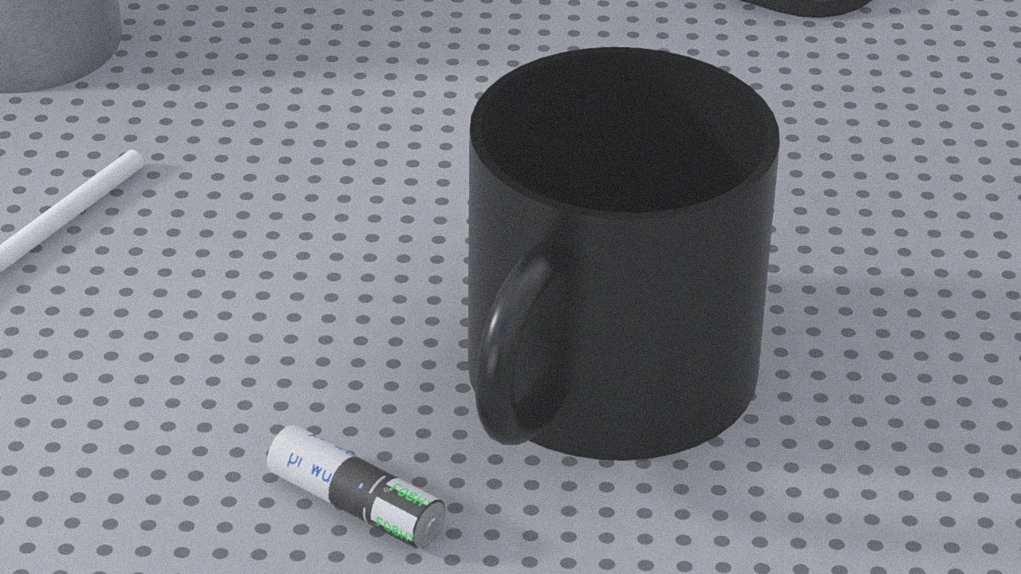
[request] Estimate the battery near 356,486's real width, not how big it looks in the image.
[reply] 14 mm
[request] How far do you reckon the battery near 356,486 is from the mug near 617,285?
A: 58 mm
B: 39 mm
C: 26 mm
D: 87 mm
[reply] D
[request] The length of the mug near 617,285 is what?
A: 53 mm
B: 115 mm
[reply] B
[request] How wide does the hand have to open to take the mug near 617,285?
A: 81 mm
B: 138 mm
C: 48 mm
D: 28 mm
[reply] A
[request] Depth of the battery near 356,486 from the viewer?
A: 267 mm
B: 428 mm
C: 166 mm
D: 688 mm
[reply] D
